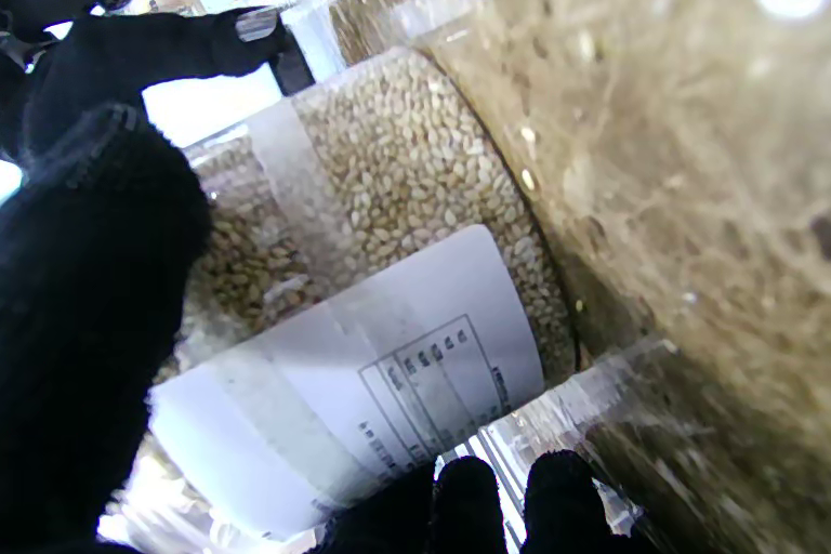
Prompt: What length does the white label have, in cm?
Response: 6.1

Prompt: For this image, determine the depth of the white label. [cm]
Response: 9.4

